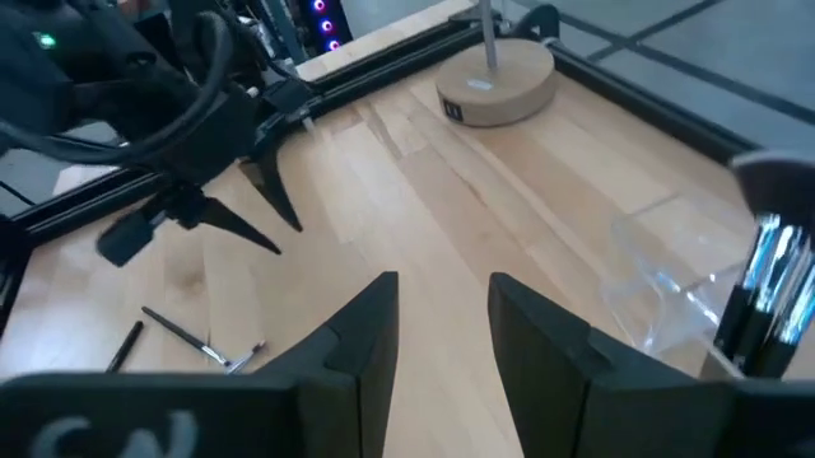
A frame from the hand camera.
Q: How far does the hand have to reach forward to get level with the silver ferrule at pixel (768, 233), in cm?
A: 10.2 cm
Q: how much left or right till im lined up with the silver ferrule at pixel (768, 233)
[cm]
A: right 17.7 cm
